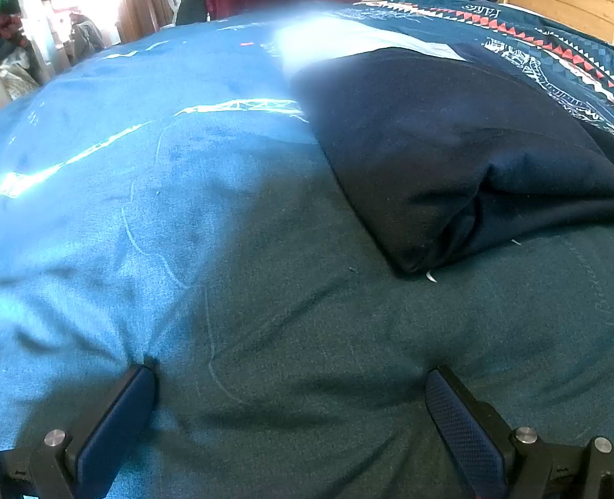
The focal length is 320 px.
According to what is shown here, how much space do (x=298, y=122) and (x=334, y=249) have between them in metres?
0.118

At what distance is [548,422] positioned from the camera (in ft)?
0.233

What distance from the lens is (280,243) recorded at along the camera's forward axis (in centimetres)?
12.8

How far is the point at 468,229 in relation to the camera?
4.50 inches

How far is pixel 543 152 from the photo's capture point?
0.341ft

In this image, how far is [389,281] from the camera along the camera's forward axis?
0.115m

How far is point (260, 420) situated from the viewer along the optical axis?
0.273 ft

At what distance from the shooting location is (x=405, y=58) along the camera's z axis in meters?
0.202

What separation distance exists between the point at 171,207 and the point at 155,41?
2.573ft

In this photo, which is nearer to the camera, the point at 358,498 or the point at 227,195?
the point at 358,498

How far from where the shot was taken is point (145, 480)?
6.8 cm

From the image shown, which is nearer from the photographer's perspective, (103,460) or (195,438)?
(103,460)

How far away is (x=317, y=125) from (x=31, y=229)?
194 millimetres

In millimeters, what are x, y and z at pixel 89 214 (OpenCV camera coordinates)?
(-118, -22, 145)

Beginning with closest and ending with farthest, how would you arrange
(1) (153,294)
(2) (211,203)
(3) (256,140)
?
(1) (153,294) → (2) (211,203) → (3) (256,140)

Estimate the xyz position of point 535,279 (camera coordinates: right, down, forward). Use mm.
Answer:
(96, 10, 108)

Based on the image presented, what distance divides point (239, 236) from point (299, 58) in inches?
8.85
